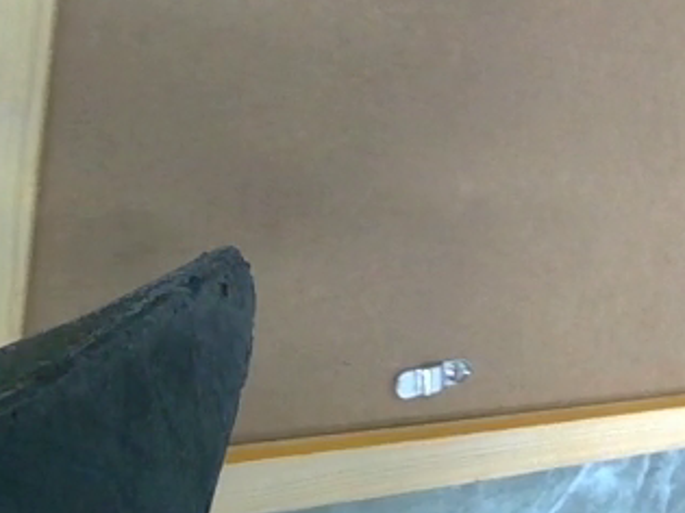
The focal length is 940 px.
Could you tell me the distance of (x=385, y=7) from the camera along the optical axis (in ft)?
0.764

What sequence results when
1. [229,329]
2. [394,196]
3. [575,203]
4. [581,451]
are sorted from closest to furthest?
[229,329] → [394,196] → [575,203] → [581,451]

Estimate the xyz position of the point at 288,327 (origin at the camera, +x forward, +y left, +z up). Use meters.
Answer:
(0.245, 0.012, -0.017)

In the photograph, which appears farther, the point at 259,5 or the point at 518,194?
the point at 518,194

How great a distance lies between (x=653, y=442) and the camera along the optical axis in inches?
12.10

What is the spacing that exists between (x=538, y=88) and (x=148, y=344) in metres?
0.165

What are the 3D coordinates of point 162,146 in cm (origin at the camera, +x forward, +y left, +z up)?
(22.1, 3.8, 2.5)

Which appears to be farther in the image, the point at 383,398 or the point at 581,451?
the point at 581,451

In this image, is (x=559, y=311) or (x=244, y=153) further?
(x=559, y=311)

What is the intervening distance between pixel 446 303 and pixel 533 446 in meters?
0.057

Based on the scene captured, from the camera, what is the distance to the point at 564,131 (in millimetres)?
264

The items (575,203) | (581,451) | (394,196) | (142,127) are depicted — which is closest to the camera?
(142,127)

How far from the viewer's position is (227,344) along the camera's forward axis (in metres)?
0.147

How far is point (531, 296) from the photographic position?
0.896 ft

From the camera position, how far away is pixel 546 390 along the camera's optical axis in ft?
0.936

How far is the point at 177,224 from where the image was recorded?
0.227 m

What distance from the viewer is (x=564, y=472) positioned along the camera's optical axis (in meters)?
0.309

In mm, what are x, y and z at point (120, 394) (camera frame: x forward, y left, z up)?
(115, 24, -15)

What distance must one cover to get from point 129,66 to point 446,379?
0.390ft

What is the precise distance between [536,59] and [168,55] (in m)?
0.098

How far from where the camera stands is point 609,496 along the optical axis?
0.321 m

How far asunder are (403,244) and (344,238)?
0.056 feet

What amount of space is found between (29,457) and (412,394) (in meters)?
0.173
